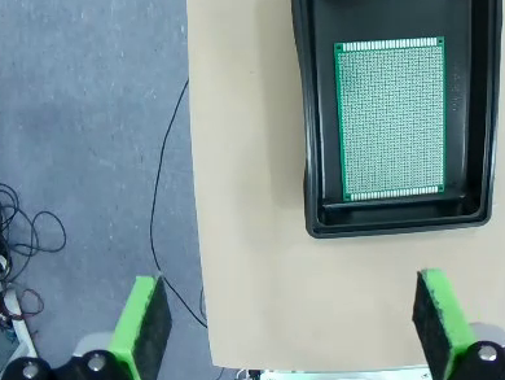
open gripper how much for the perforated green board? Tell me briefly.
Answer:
A grasp on the perforated green board requires a jaw opening of about 7.7 centimeters.
